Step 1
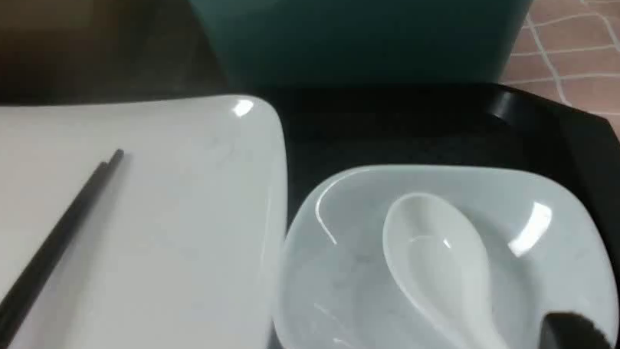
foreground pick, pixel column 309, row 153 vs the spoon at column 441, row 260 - the spoon at column 441, row 260
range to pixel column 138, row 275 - 33 cm
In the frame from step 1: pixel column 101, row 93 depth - 45 cm
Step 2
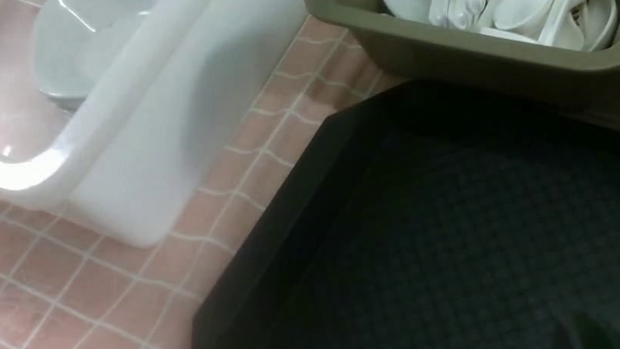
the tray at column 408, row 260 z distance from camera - 45 cm
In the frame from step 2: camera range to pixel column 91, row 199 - 44 cm
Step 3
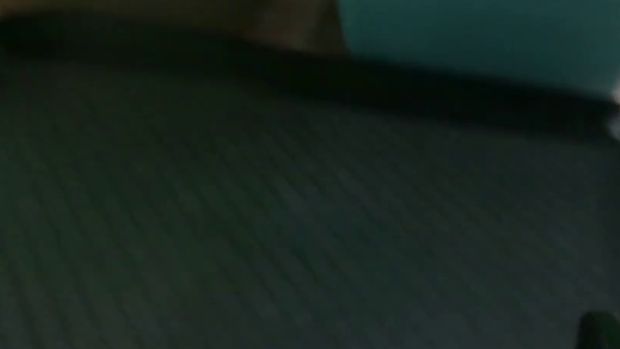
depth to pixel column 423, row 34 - 40 cm
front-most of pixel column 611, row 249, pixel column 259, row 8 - pixel column 611, row 249
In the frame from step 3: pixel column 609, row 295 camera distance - 30 cm
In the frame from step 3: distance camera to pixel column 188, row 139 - 38 cm
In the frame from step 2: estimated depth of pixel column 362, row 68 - 54 cm
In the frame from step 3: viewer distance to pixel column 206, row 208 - 34 cm
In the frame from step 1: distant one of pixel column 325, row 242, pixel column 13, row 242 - pixel column 13, row 242
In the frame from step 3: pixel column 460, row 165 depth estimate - 37 cm
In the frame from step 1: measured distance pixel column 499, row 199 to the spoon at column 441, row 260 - 5 cm
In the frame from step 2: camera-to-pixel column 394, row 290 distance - 44 cm
